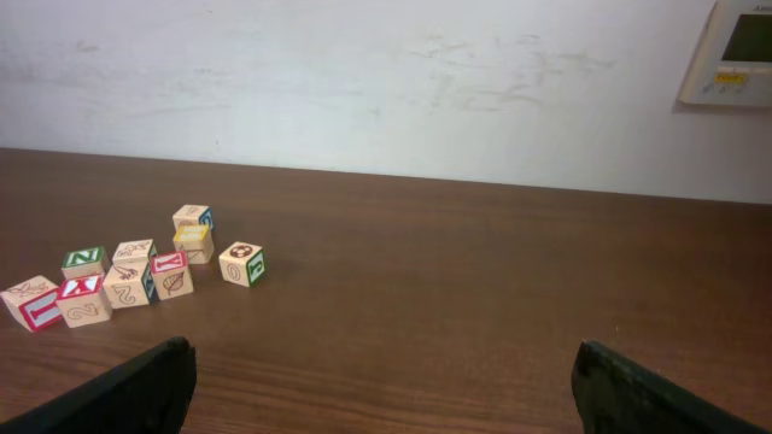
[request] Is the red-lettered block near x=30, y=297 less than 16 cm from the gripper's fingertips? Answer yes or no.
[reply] no
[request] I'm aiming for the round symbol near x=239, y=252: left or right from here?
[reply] I'm going with left.
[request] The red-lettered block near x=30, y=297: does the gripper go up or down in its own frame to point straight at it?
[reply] You'd move down.
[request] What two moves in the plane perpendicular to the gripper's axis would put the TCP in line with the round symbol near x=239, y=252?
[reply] Move the gripper 14.3 cm left and 12.2 cm down.
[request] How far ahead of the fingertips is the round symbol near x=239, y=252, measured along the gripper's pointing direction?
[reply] That'd be 26.2 cm.
